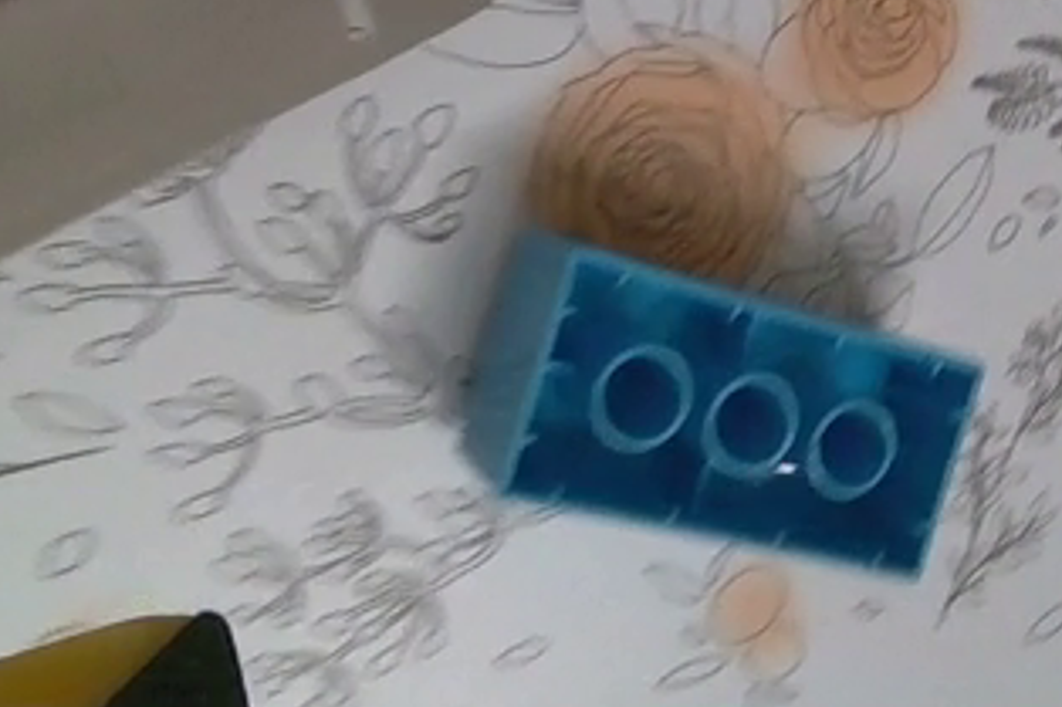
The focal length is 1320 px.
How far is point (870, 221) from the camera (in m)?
0.199
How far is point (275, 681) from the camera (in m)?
0.171
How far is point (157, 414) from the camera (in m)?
0.162
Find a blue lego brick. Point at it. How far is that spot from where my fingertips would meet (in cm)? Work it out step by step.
Where the fingertips would meet: pixel (682, 673), depth ≈ 9.4 cm
Blue lego brick: pixel (651, 394), depth ≈ 16.6 cm
Forward = object depth - fingertip depth = 16.6 - 9.4 = 7.2 cm
Right of the fingertips ≈ -0.3 cm
Down from the fingertips ≈ -0.9 cm
Total distance = sqrt(forward^2 + right^2 + down^2) = sqrt(7.2^2 + (-0.3)^2 + (-0.9)^2) = 7.3 cm
